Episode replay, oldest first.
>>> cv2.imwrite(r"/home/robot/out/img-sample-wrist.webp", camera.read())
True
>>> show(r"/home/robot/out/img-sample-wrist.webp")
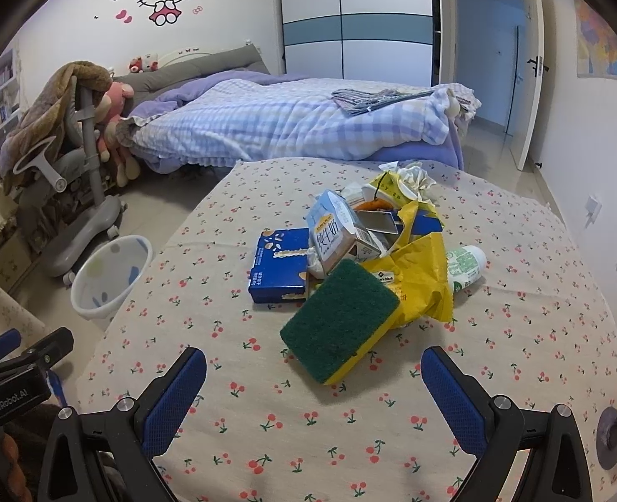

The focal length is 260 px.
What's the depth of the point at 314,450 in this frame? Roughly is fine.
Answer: Roughly 15 centimetres
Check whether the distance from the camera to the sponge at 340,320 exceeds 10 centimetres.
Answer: Yep
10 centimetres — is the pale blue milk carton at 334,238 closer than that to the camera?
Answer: Nope
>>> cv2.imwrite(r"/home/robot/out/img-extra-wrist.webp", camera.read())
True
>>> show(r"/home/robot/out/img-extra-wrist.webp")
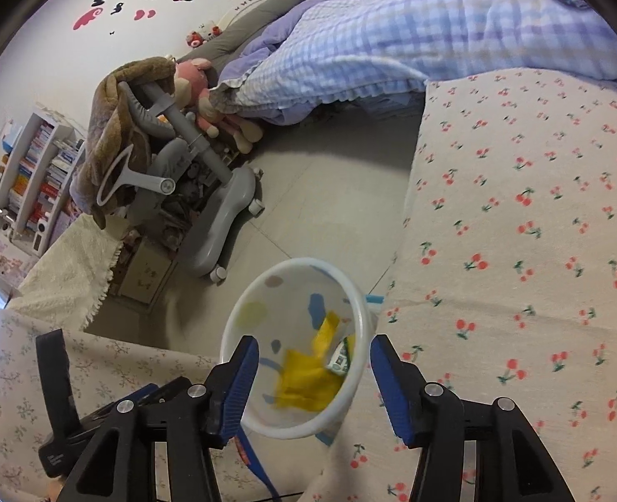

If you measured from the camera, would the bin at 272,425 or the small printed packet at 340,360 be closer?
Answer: The bin
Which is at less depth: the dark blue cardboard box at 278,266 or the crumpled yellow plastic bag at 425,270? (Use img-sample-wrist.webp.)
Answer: The crumpled yellow plastic bag
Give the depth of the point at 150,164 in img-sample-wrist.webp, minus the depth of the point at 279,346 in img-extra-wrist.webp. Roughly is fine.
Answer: 92 centimetres
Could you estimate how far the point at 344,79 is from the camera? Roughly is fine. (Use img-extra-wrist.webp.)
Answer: Roughly 53 centimetres
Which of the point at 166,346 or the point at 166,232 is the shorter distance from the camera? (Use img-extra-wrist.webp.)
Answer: The point at 166,346
